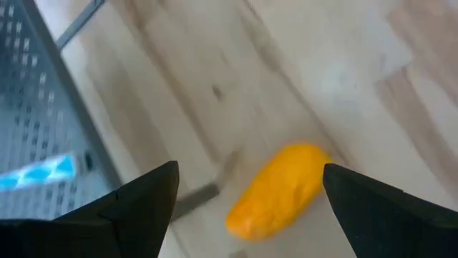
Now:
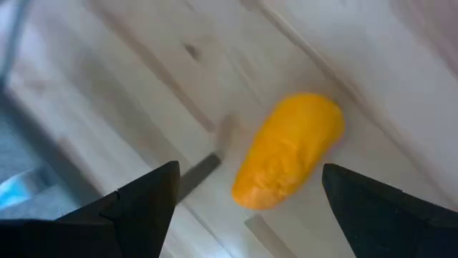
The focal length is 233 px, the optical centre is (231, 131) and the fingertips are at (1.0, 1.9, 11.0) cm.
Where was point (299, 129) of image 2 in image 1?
[297, 172]
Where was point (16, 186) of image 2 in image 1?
[69, 161]
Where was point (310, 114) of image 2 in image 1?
[309, 160]
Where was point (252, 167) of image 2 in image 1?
[252, 198]
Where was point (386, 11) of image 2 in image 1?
[372, 94]
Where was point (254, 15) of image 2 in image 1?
[273, 76]
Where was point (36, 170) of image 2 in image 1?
[85, 152]
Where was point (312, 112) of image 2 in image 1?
[310, 158]
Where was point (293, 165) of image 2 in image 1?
[289, 200]
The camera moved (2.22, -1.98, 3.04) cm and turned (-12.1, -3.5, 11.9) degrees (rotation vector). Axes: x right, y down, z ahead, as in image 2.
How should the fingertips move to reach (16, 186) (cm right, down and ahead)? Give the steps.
Same point in image 1: (69, 161)
Lens distortion: small
Without the rotation = (69, 161) rotated by (12.1, 3.5, -11.9) degrees = (96, 141)
Parallax in x = 96 - 16 = 80 px
Pixels from centre = 96 - 231 = -135 px
Depth = (focal length * move right - pixels from centre * move ahead) / parallax = (233 * 2.22 - (-135) * 3.04) / 80 = (517.26 - (-410.4)) / 80 = 927.66 / 80 = 11.6 cm
Right of the camera = (x - centre x) * depth / focal length = (16 - 231) * 11.6 / 233 = -10.7 cm
Down from the camera = (y - centre y) * depth / focal length = (186 - 131) * 11.6 / 233 = 2.7 cm
Offset = (right, down, depth) - fingertips = (-10.7, 2.7, 11.6) - (1.0, 1.9, 11.0) = (-11.7, 0.8, 0.6) cm
Is that point where the fingertips would close? no
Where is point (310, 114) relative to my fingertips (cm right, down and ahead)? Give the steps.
Same point in image 1: (309, 160)
Lens distortion: small
Without the rotation = (309, 160) rotated by (12.1, 3.5, -11.9) degrees = (325, 92)
Parallax in y = 92 - 114 = -22 px
Pixels from centre = 92 - 131 = -39 px
Depth = (focal length * move down - pixels from centre * move ahead) / parallax = (233 * (-1.98) - (-39) * 3.04) / (-22) = (-461.34 - (-118.56)) / (-22) = -342.78 / (-22) = 15.6 cm
Right of the camera = (x - centre x) * depth / focal length = (310 - 231) * 15.6 / 233 = 5.3 cm
Down from the camera = (y - centre y) * depth / focal length = (114 - 131) * 15.6 / 233 = -1.1 cm
Offset = (right, down, depth) - fingertips = (5.3, -1.1, 15.6) - (1.0, 1.9, 11.0) = (4.3, -3.0, 4.6) cm
Is that point where the fingertips would close? no
